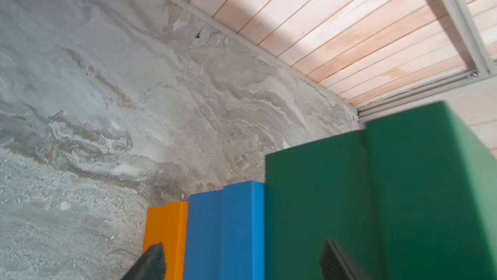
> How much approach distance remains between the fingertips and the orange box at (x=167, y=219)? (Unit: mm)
about 144 mm
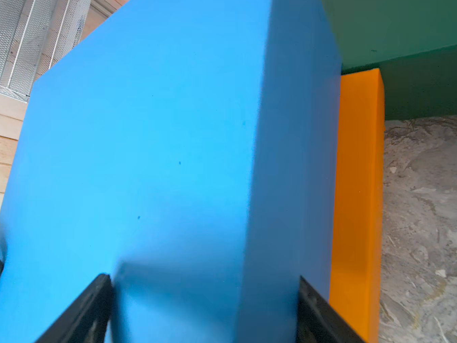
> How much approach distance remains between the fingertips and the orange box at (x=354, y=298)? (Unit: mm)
about 24 mm
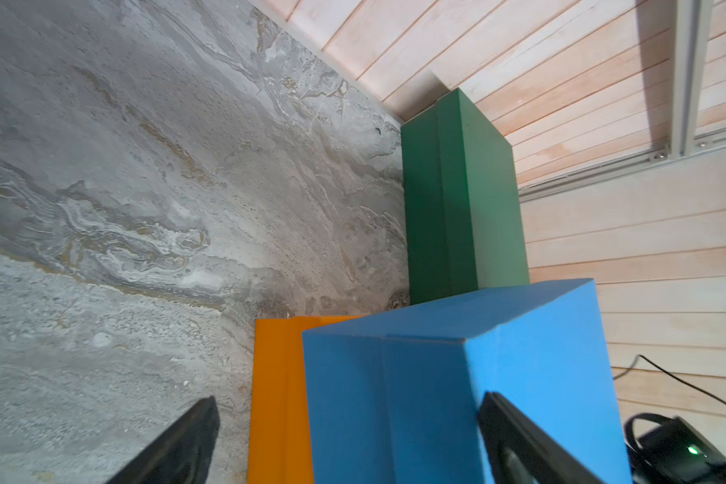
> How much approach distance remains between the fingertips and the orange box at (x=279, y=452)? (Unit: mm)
about 66 mm
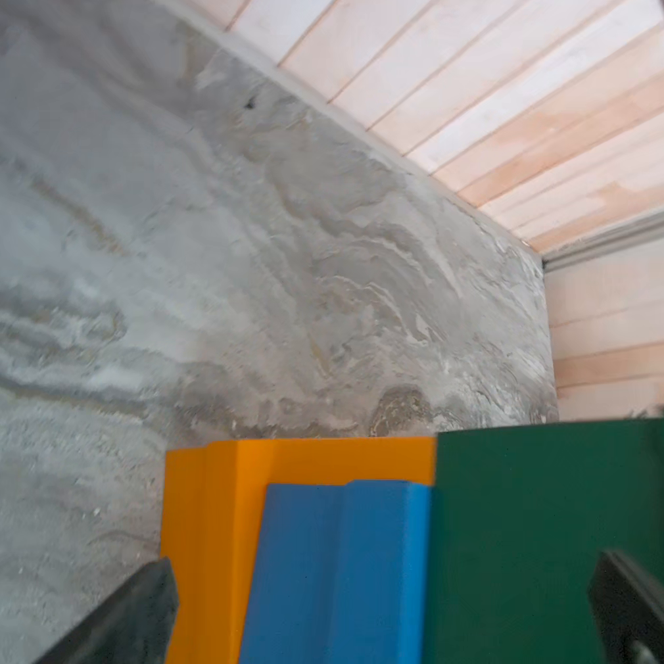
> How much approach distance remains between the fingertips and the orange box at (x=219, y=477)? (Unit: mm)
about 134 mm
